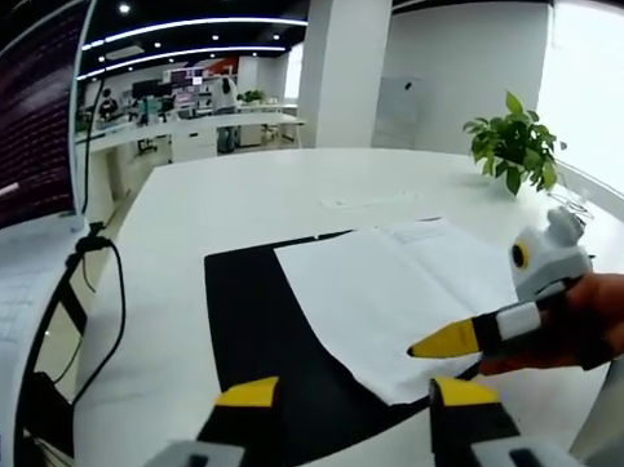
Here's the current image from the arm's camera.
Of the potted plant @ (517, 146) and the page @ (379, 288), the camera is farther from the potted plant.
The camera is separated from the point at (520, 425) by 6 in.
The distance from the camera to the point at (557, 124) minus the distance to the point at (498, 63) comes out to -13 in.
